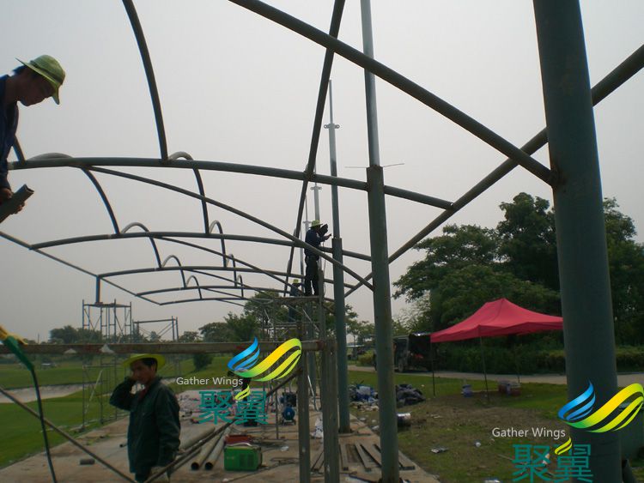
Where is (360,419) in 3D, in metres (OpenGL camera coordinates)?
(0.94, -4.39, -15.23)

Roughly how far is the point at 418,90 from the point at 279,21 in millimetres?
804

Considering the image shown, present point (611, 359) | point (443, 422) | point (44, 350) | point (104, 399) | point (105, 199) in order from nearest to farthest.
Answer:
point (611, 359)
point (44, 350)
point (105, 199)
point (443, 422)
point (104, 399)

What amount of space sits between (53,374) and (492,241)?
33.0 metres

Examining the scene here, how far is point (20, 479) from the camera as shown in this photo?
9.23m

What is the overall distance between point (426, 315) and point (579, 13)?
144 ft

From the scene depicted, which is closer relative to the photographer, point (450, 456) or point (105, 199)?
point (105, 199)

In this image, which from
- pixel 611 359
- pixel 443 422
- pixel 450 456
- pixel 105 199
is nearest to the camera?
pixel 611 359

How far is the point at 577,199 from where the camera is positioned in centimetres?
247

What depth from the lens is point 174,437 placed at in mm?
4629

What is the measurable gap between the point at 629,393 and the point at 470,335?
12.6m

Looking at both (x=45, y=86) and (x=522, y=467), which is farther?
(x=522, y=467)

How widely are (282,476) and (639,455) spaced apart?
4.84 metres

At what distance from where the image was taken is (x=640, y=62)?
2691 mm

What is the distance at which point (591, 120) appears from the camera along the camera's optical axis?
250 centimetres

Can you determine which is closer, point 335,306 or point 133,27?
point 133,27

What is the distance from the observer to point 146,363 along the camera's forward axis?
4969 millimetres

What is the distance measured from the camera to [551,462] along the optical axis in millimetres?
8812

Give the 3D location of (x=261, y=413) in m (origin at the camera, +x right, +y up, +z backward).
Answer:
(-1.14, -3.26, -11.62)

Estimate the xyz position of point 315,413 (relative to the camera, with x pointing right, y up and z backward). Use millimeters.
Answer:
(-173, -4612, -16547)

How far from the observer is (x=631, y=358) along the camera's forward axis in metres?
24.6

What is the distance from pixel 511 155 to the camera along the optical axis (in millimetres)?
2637

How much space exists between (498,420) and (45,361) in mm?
22661
